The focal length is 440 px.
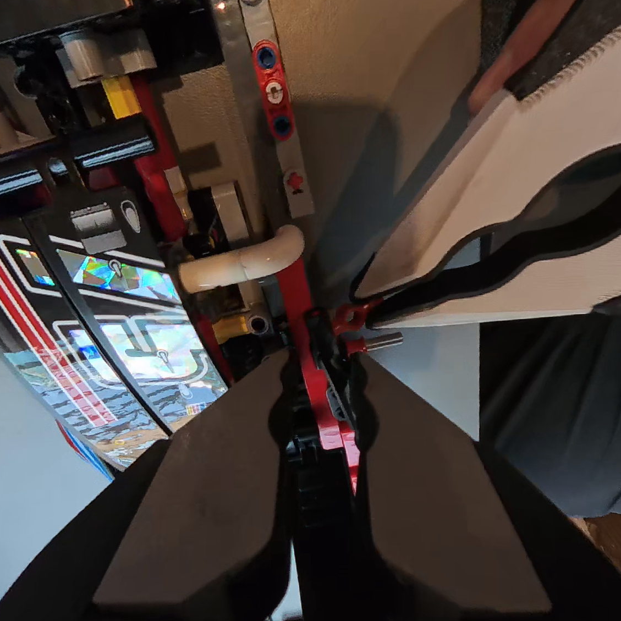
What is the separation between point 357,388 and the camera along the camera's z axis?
12.2 centimetres

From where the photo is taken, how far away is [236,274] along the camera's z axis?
0.116 m

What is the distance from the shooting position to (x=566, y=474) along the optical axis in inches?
14.77

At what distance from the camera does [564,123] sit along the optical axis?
0.348ft

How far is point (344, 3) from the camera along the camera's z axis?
5.95 inches

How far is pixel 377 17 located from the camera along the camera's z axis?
0.153 meters

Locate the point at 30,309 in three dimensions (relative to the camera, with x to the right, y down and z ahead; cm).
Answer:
(-6.5, 0.2, 10.8)

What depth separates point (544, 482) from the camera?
38.3 centimetres

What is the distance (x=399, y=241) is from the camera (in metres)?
0.130

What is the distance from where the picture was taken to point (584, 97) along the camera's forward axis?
0.103 meters
